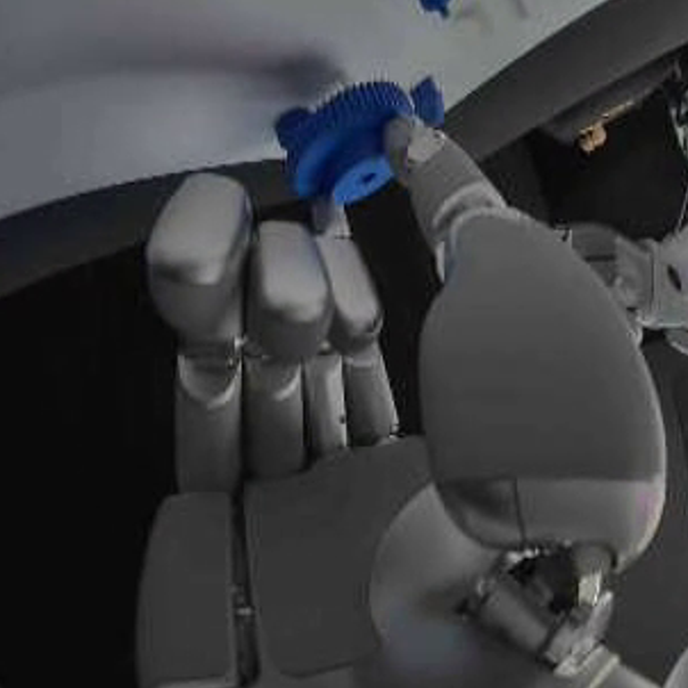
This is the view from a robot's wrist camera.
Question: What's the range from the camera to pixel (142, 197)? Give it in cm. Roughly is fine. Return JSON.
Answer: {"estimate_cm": 16}

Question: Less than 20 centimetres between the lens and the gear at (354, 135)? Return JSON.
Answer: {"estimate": true}

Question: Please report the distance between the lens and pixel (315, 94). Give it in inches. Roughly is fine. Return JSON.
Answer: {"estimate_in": 5}

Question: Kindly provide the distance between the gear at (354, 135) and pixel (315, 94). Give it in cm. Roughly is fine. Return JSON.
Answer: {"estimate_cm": 5}

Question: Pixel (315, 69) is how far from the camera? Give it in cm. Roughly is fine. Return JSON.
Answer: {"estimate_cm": 12}

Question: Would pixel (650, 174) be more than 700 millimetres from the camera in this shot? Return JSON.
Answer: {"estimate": true}

